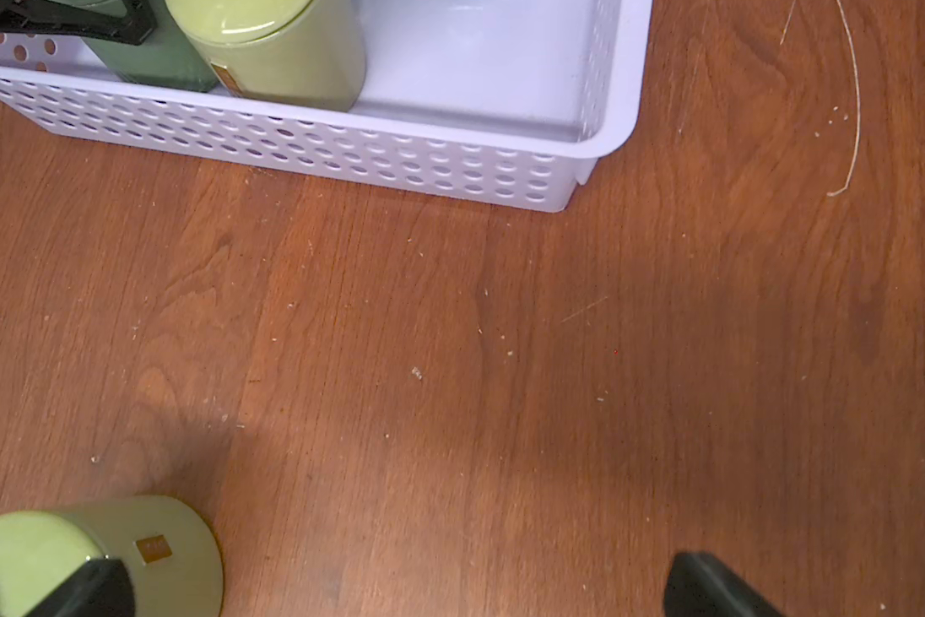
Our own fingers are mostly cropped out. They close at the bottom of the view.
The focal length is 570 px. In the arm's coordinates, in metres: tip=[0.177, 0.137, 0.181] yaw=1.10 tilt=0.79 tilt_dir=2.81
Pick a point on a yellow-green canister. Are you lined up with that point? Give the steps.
Yellow-green canister: at (170, 592)
Spot straight below the gripper: (457, 513)
Offset right in the image ~ -0.111 m
Offset up in the image ~ -0.025 m
Image right, in the arm's axes = (cos(yaw), sin(yaw)) = (cos(1.10), sin(1.10)) = (0.454, 0.891)
Image up, in the arm's axes = (-sin(yaw), cos(yaw)) = (-0.891, 0.454)
Move = offset right * image right + offset up * image up = -0.111 * (0.454, 0.891) + (-0.025) * (-0.891, 0.454) = (-0.028, -0.110) m
Goal = tip + move = (0.177, 0.137) + (-0.028, -0.110) = (0.149, 0.027) m
Length of the move = sqrt((-0.028)**2 + (-0.110)**2) = 0.114 m
Lined up (within 0.02 m)? 0.114 >= 0.02, so no
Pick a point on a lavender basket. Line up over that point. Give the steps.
Lavender basket: at (320, 148)
Spot straight below the gripper: (457, 513)
Offset right in the image ~ -0.059 m
Offset up in the image ~ 0.153 m
Image right, in the arm's axes = (cos(yaw), sin(yaw)) = (cos(1.10), sin(1.10)) = (0.454, 0.891)
Image up, in the arm's axes = (-sin(yaw), cos(yaw)) = (-0.891, 0.454)
Move = offset right * image right + offset up * image up = -0.059 * (0.454, 0.891) + 0.153 * (-0.891, 0.454) = (-0.163, 0.017) m
Goal = tip + move = (0.177, 0.137) + (-0.163, 0.017) = (0.014, 0.154) m
Length of the move = sqrt((-0.163)**2 + 0.017**2) = 0.164 m
Lined up before moving (within 0.02 m)? 0.164 >= 0.02, so no
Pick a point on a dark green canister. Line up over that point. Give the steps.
Dark green canister: at (154, 61)
Spot straight below the gripper: (457, 513)
Offset right in the image ~ -0.155 m
Offset up in the image ~ 0.213 m
Image right, in the arm's axes = (cos(yaw), sin(yaw)) = (cos(1.10), sin(1.10)) = (0.454, 0.891)
Image up, in the arm's axes = (-sin(yaw), cos(yaw)) = (-0.891, 0.454)
Move = offset right * image right + offset up * image up = -0.155 * (0.454, 0.891) + 0.213 * (-0.891, 0.454) = (-0.260, -0.041) m
Goal = tip + move = (0.177, 0.137) + (-0.260, -0.041) = (-0.083, 0.096) m
Length of the move = sqrt((-0.260)**2 + (-0.041)**2) = 0.263 m
Lined up before moving (within 0.02 m)? 0.263 >= 0.02, so no
